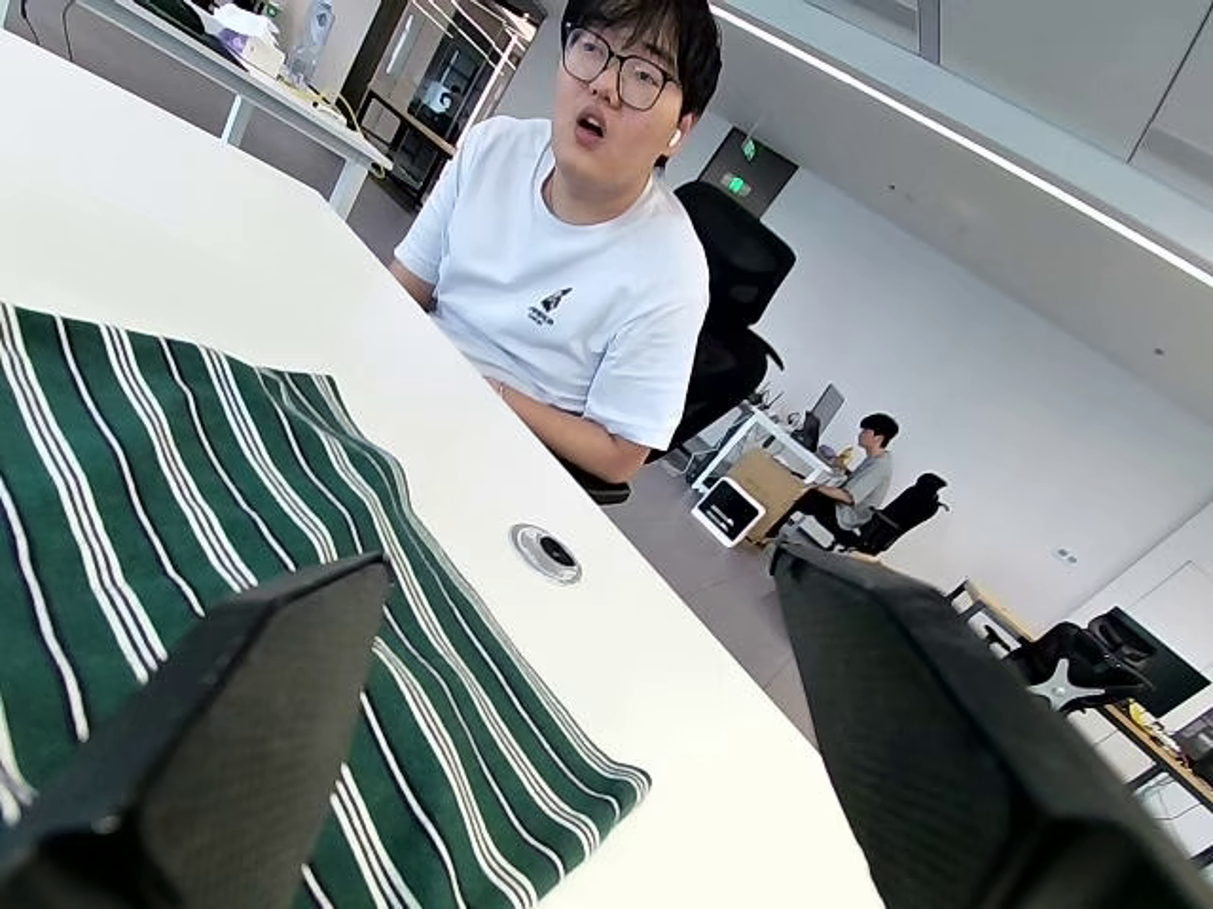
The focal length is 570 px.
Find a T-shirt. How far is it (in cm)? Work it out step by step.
Location: (579, 313)
Edges: (428, 199), (694, 346)
Size in pixels = sqrt((694 - 428)^2 + (346 - 199)^2) = 304 px
Actual size: about 46.9 cm
Depth = focal length * actual size / size in pixels = 570 * 46.9 / 304 = 87.9 cm
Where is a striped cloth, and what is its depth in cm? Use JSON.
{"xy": [175, 474], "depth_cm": 23.9}
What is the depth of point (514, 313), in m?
0.85
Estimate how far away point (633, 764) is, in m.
0.28
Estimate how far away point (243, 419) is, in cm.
29.5
